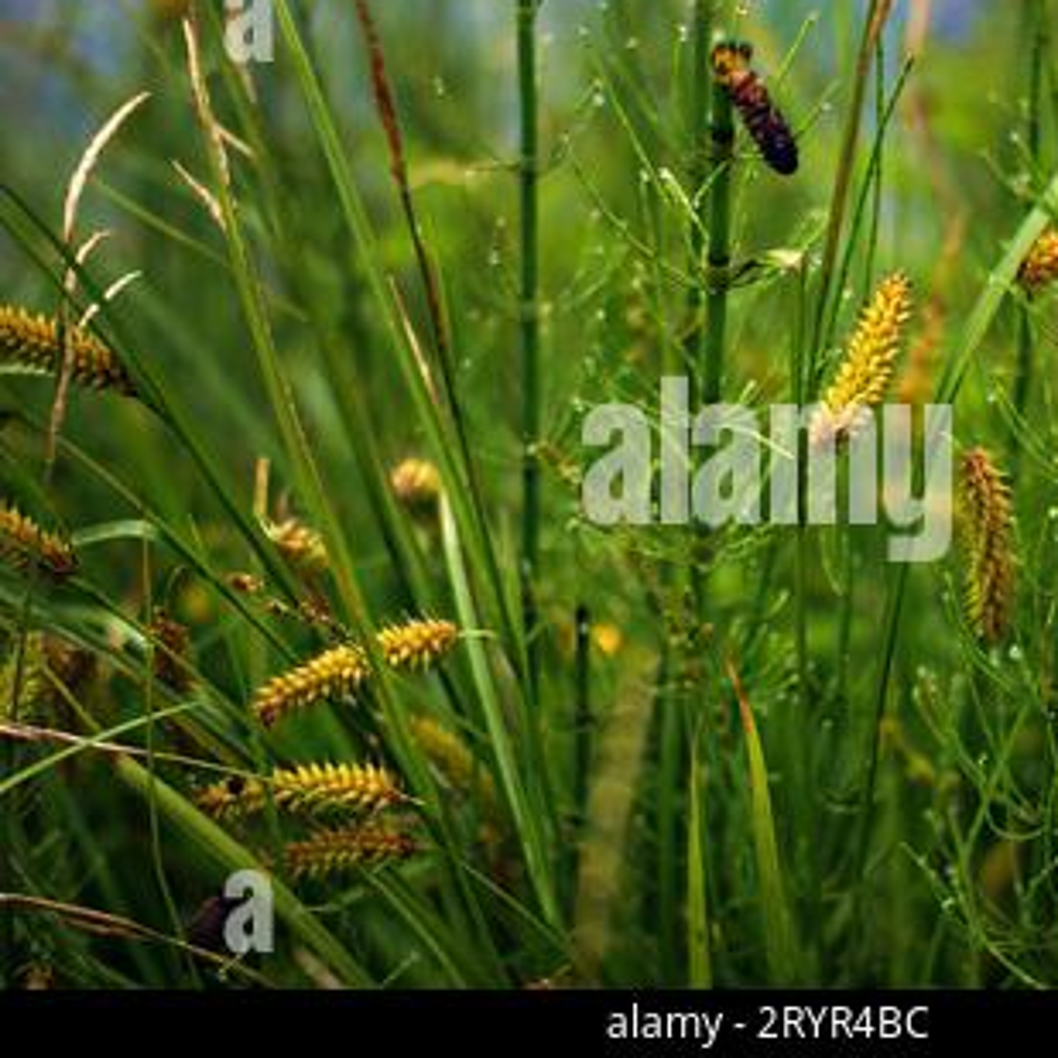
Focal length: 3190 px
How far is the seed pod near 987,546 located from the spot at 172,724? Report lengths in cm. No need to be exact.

19

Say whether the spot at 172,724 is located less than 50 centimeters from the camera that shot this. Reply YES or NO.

NO

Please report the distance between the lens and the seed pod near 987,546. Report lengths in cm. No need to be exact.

63

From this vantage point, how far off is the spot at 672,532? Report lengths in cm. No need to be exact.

69

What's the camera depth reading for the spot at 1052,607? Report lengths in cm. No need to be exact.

66

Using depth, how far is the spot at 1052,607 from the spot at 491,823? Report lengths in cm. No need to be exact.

15

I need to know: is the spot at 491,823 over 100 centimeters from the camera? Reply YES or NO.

NO

